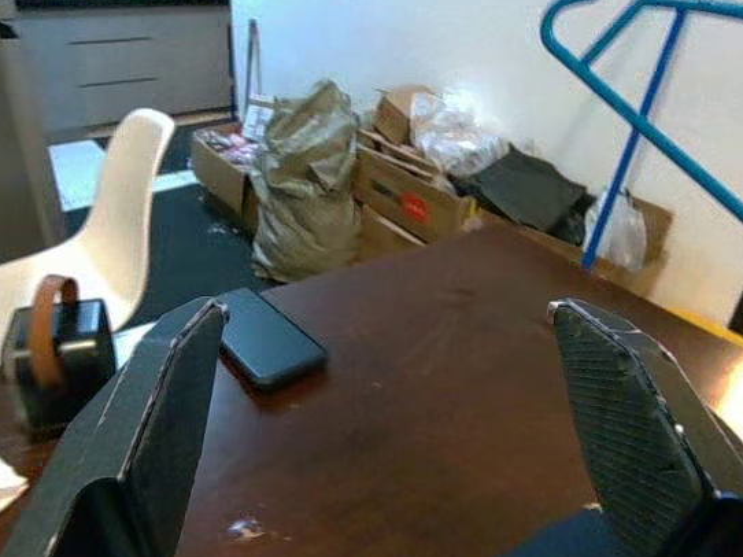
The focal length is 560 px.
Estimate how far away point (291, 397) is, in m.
0.441
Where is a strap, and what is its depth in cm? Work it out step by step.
Location: (50, 376)
Endpoints: (42, 387), (58, 275)
Size in pixels = sqrt((58 - 42)^2 + (387 - 275)^2) = 113 px
Real size: about 8.0 cm
Distance = focal length * real size / size in pixels = 560 * 8.0 / 113 = 39.6 cm
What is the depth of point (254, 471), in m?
0.374
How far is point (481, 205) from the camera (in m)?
1.337
